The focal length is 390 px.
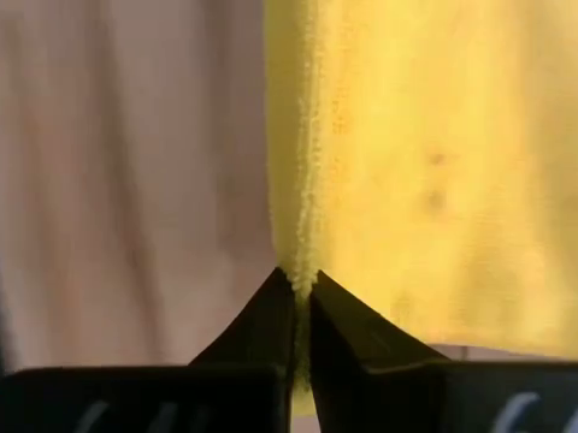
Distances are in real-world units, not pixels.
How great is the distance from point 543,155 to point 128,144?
0.162 meters

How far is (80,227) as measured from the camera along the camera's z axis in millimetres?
176

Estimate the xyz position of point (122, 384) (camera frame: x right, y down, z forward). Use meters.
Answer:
(-0.015, 0.015, 0.034)

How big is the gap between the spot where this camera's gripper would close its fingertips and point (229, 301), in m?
0.071

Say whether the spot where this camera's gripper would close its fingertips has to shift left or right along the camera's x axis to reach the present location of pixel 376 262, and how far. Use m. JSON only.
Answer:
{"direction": "right", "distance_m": 0.031}

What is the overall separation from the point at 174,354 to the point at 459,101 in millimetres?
161

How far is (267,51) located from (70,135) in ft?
0.318

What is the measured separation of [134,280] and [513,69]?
174 mm

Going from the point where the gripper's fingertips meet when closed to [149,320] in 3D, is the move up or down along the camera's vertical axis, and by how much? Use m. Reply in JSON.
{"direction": "down", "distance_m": 0.030}

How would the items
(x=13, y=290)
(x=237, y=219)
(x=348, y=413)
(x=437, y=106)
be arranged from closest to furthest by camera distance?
(x=348, y=413) < (x=437, y=106) < (x=237, y=219) < (x=13, y=290)

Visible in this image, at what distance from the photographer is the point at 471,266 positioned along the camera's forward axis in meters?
0.153

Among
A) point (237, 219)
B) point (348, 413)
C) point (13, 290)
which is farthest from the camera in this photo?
point (13, 290)

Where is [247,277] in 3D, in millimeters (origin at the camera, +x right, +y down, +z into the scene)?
(-18, 26, 168)

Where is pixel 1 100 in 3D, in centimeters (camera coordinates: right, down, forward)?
(-13.4, -5.4, 17.1)

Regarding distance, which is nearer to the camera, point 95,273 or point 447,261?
point 447,261

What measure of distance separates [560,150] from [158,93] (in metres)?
0.153

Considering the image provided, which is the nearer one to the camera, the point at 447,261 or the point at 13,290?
the point at 447,261

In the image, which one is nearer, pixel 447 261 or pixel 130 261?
pixel 447 261

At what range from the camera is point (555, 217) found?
0.147 metres

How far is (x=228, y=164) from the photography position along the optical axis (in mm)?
161

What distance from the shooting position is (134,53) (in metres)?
0.159

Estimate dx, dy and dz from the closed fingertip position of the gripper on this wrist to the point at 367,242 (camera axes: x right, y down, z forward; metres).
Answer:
(0.027, -0.009, 0.042)

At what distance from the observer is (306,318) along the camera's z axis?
88mm

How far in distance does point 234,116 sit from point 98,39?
0.225 feet

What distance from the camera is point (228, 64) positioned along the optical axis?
15.4 cm

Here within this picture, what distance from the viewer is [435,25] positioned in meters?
0.138

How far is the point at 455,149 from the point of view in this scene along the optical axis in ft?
0.480
